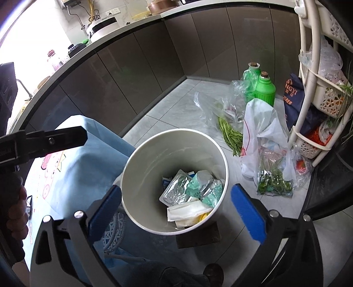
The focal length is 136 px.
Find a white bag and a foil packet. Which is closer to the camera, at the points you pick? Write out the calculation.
White bag: pixel (262, 132), depth ~ 56.4 cm
Foil packet: pixel (176, 189), depth ~ 33.0 cm
Depths: 33.0 < 56.4
Answer: foil packet
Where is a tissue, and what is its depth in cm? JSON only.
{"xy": [187, 212], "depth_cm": 29.0}
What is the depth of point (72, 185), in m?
0.15
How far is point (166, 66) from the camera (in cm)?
113.6
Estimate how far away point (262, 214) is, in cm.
6.3
